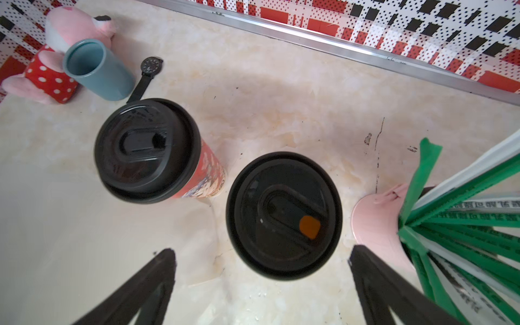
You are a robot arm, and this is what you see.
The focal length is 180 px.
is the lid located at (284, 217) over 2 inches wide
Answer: yes
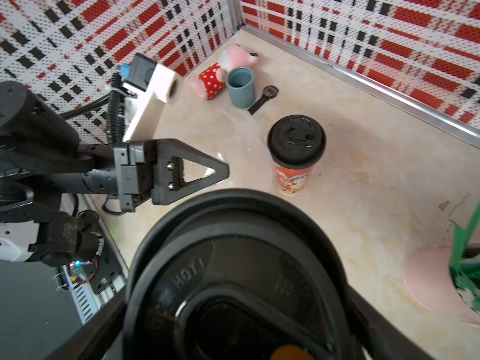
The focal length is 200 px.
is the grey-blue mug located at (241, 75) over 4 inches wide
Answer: no
